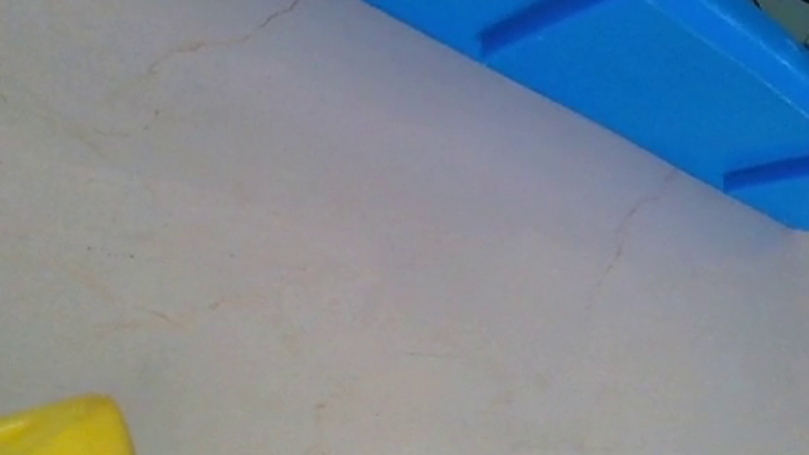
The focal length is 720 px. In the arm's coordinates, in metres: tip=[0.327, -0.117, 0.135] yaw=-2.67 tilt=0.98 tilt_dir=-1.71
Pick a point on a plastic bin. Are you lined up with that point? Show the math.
Plastic bin: at (587, 0)
Spot straight below the gripper: (186, 411)
Gap right in the picture ≈ 0.080 m
Gap up in the picture ≈ 0.113 m
Picture right, in the arm's axes = (cos(yaw), sin(yaw)) = (cos(-2.67), sin(-2.67)) = (-0.891, -0.454)
Picture up, in the arm's axes = (-sin(yaw), cos(yaw)) = (0.454, -0.891)
Move = gap right × picture right + gap up × picture up = 0.080 × (-0.891, -0.454) + 0.113 × (0.454, -0.891) = (-0.020, -0.137) m
Target = tip + move = (0.327, -0.117) + (-0.020, -0.137) = (0.307, -0.254) m
Length of the move = √((-0.020)² + (-0.137)²) = 0.138 m
Lined up (within 0.02 m)? 0.138 ≥ 0.02, so no
